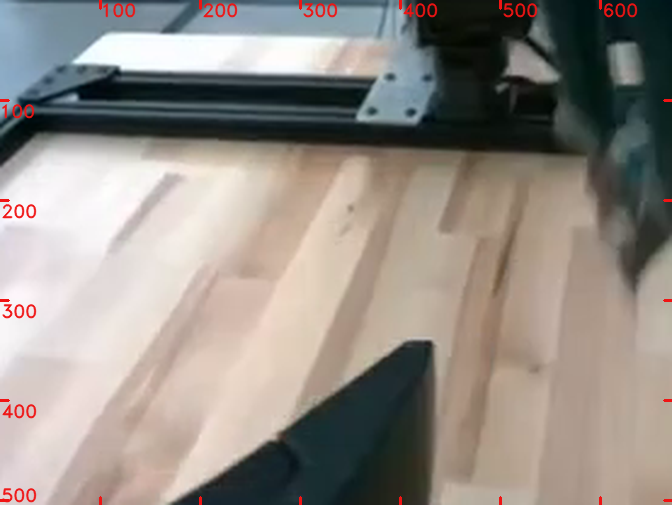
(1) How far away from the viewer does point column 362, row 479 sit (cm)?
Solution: 7.1 centimetres
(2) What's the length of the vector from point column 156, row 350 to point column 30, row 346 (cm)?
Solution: 7.8 centimetres
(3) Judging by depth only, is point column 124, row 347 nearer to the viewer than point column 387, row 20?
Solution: yes
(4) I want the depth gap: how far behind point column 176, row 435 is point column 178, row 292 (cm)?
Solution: 8.7 centimetres
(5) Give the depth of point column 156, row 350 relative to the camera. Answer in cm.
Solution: 47.5 centimetres
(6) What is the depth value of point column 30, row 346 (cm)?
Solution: 50.0 centimetres
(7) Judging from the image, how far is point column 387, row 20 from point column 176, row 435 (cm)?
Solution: 246.0 centimetres
